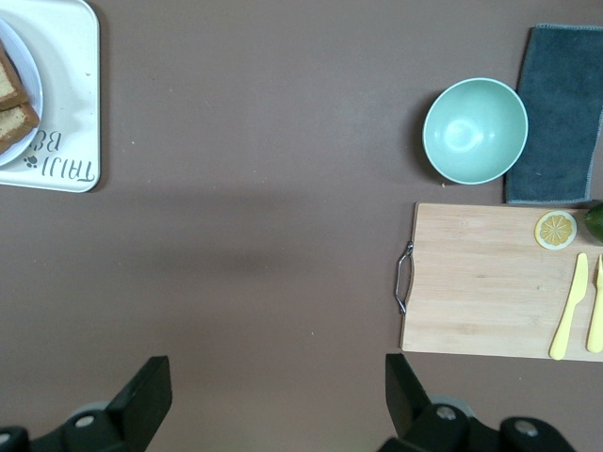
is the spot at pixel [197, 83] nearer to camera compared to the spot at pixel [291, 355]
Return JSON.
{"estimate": true}

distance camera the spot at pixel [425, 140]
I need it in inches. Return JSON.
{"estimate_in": 19}

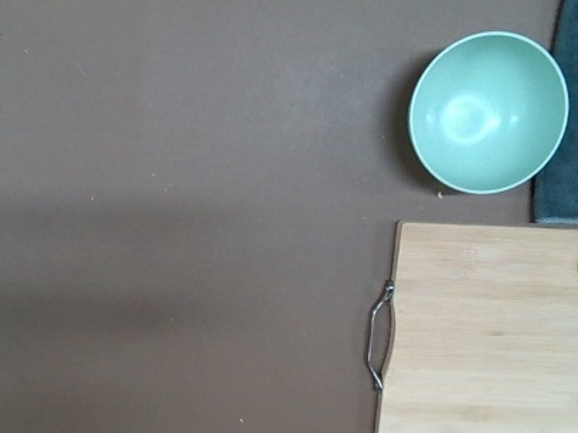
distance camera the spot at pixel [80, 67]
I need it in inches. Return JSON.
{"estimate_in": 20}

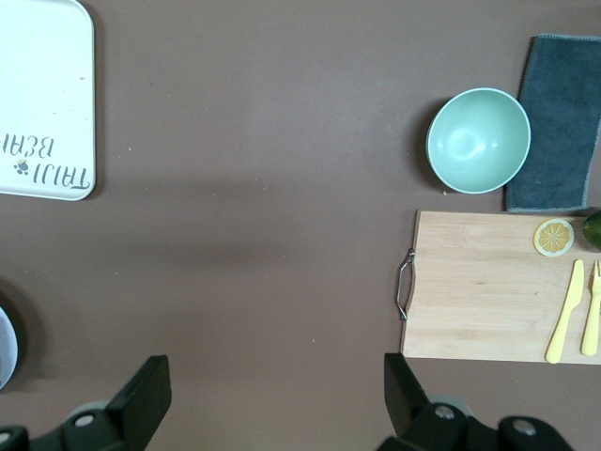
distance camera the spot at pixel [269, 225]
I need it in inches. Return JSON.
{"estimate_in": 21}

